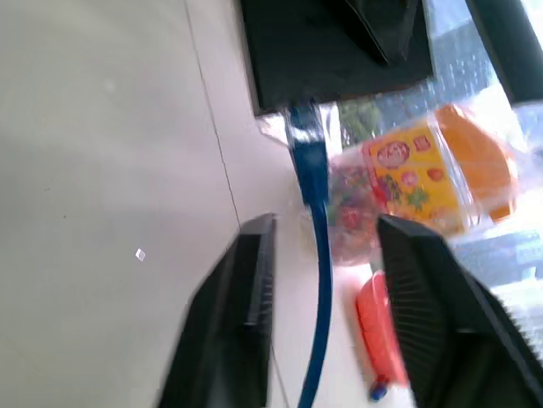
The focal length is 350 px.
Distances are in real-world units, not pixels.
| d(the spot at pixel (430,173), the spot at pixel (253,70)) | 11.2 inches. |
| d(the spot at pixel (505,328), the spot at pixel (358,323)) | 14.9 inches. |
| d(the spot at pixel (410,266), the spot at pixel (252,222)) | 1.6 inches. |
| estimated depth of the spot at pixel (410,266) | 2.9 inches. |
